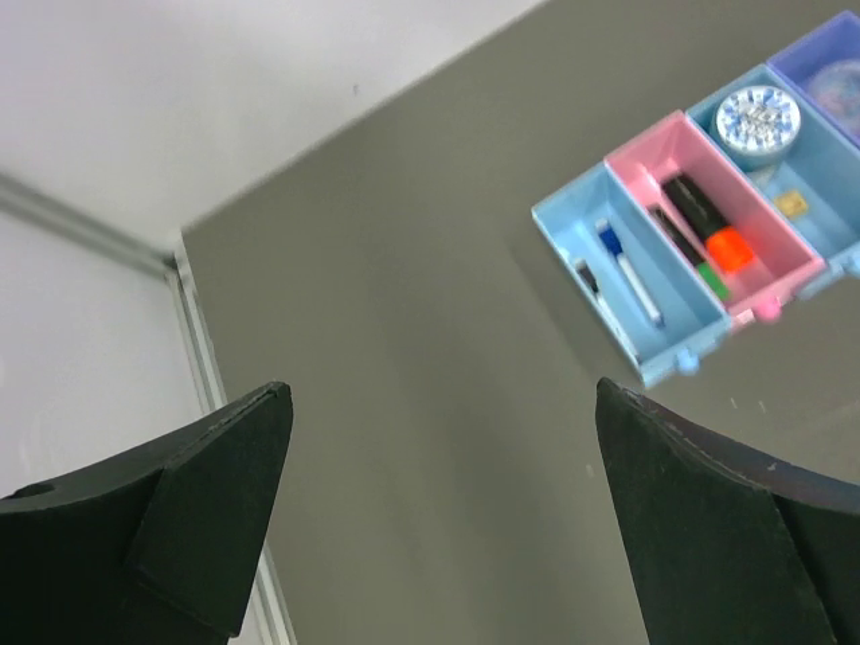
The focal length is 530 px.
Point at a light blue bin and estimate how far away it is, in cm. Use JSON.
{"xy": [566, 215], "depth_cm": 48.8}
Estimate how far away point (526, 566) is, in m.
0.448
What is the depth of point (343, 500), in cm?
51.5
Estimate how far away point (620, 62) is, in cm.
54.7
